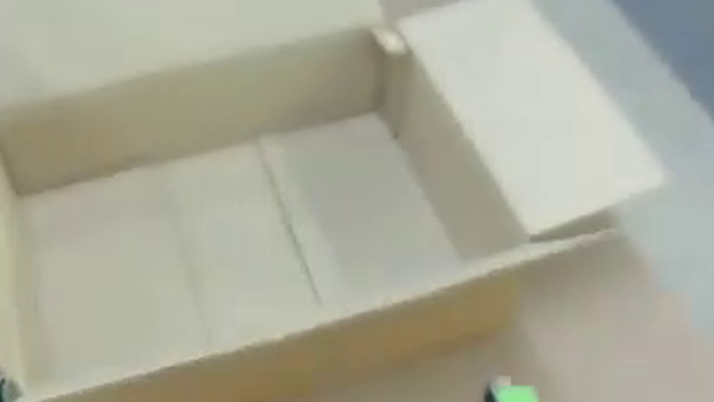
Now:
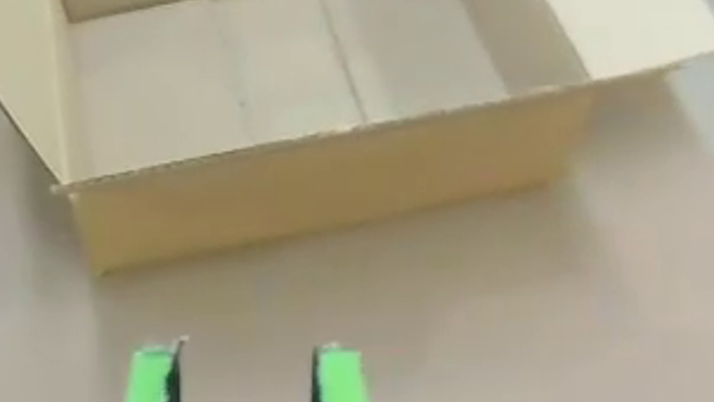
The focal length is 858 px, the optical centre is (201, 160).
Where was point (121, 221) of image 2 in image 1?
out of view
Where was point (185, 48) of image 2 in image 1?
[133, 220]
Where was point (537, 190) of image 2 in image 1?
[484, 338]
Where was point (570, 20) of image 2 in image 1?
[505, 175]
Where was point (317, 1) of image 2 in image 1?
[260, 161]
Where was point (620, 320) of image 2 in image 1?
out of view
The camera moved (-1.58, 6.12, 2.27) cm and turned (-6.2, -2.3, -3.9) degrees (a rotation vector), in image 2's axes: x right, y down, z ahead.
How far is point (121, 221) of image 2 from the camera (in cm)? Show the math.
In image 1: out of view, so can't triangulate
Depth by eye ≈ 53.6 cm
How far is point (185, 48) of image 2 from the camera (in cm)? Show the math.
In image 1: (133, 220)
Lens distortion: small
Without the rotation = (133, 220) rotated by (6.2, 2.3, 3.9) degrees = (167, 123)
Shift in y = 123 - 48 = 75 px
Pixels from centre = 123 - 160 = -37 px
Depth = (focal length * move down - pixels from centre * move ahead) / shift = (858 * 6.12 - (-37) * 2.27) / 75 = (5250.96 - (-83.99)) / 75 = 5334.95 / 75 = 71.1 cm
